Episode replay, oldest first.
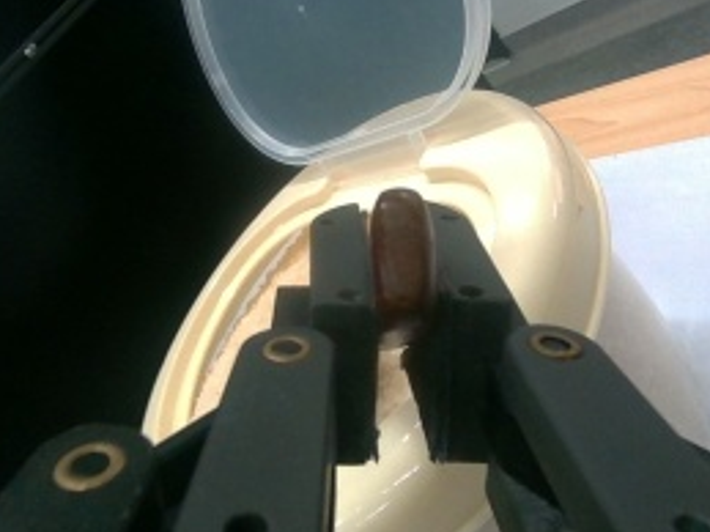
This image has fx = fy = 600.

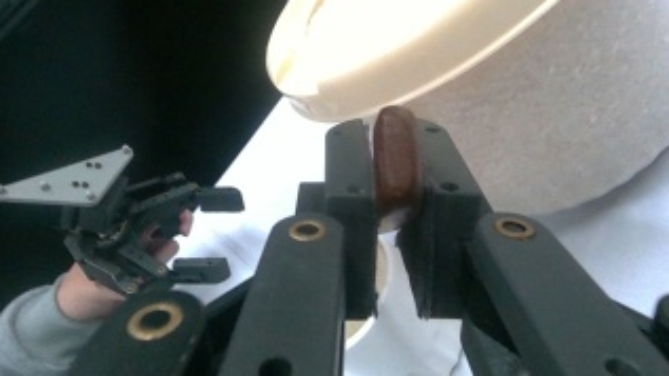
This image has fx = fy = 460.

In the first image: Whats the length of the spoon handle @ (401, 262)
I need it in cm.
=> 2.4 cm.
